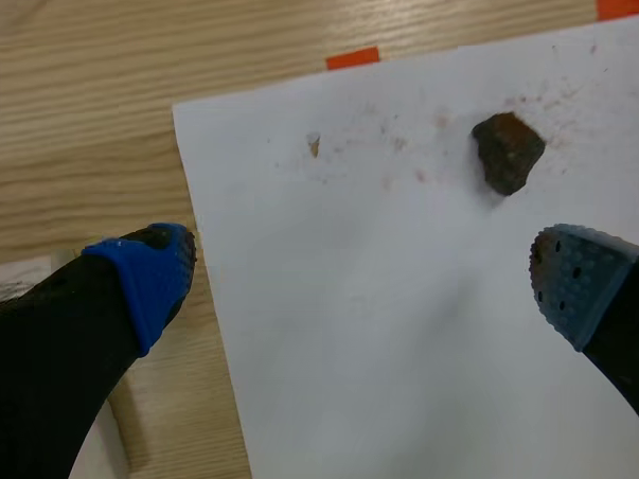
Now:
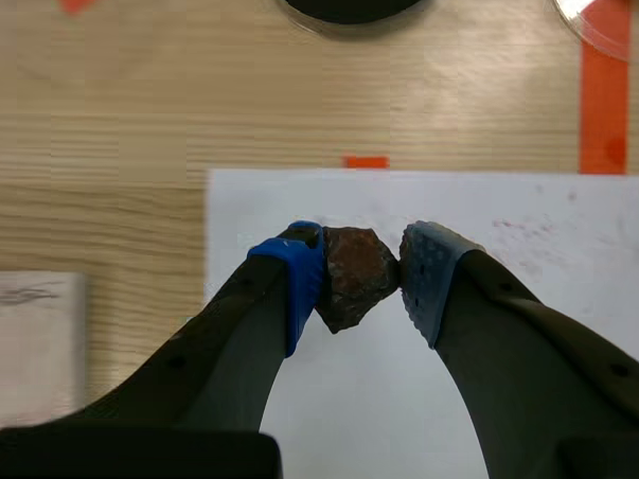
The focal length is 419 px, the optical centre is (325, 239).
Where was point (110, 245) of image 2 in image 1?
[82, 217]
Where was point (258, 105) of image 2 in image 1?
[211, 15]
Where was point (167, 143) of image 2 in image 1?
[116, 84]
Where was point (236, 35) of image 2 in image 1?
out of view
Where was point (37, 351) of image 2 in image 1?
hidden
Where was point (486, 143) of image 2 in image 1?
[487, 7]
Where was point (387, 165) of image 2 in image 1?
[378, 58]
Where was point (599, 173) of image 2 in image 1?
[621, 16]
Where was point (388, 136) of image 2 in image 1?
[371, 21]
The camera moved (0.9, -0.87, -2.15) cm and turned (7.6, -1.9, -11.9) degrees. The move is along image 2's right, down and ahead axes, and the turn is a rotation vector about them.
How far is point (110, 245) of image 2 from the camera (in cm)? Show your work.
Same point in image 1: (82, 217)
Lens distortion: small
With the camera's turn undone = (82, 217) rotated by (-7.6, 1.9, 11.9) degrees = (105, 225)
Shift in y = 225 − 245 = -20 px
Pixels from centre = 225 − 239 = -14 px
Depth = (focal length × move down − pixels from centre × move ahead) / shift = (419 × (-0.87) − (-14) × (-2.15)) / (-20) = (-364.53 − 30.1) / (-20) = -394.63 / (-20) = 19.7 cm
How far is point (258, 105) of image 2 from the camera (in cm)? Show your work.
Same point in image 1: (211, 15)
Lens distortion: small
With the camera's turn undone = (211, 15) rotated by (-7.6, 1.9, 11.9) degrees = (272, 67)
Shift in y = 67 − 105 = -38 px
Pixels from centre = 67 − 239 = -172 px
Depth = (focal length × move down − pixels from centre × move ahead) / shift = (419 × (-0.87) − (-172) × (-2.15)) / (-38) = (-364.53 − 369.8) / (-38) = -734.33 / (-38) = 19.3 cm
